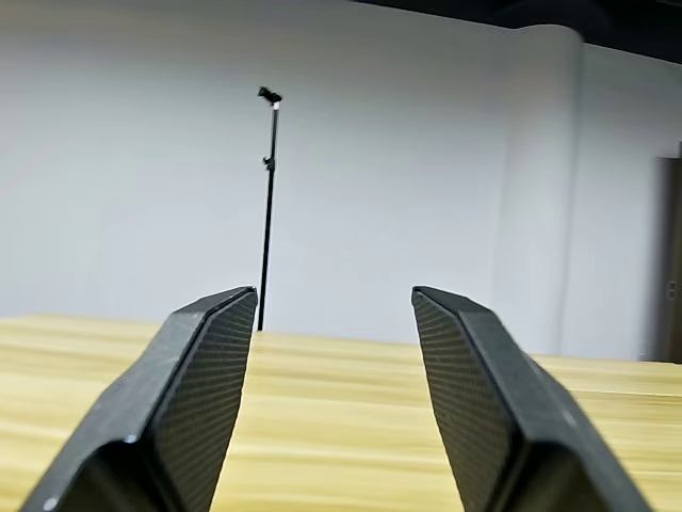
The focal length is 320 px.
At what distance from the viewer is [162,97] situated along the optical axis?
144.0 cm

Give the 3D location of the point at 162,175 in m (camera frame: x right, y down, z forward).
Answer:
(-0.796, -0.447, 1.454)

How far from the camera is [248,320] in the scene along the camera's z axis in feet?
0.316

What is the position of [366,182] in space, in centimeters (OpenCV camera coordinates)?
(12.4, -44.2, 154.9)

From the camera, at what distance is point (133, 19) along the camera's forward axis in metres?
1.418

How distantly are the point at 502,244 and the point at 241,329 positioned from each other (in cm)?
176.3

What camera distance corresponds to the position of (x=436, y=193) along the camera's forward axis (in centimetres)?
158.7

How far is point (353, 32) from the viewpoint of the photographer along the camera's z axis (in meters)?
1.510

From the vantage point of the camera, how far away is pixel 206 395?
2.68 inches

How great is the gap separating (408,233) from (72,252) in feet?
5.034

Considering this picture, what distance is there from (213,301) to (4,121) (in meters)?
2.056

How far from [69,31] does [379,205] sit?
5.184 ft

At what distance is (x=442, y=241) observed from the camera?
5.265 ft

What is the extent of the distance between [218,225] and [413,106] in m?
1.082

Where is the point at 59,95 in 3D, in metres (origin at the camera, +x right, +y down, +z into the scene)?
(-1.229, -0.787, 1.396)

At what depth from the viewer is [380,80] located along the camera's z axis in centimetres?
153.1

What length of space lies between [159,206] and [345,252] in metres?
0.869

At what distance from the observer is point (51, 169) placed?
4.625ft
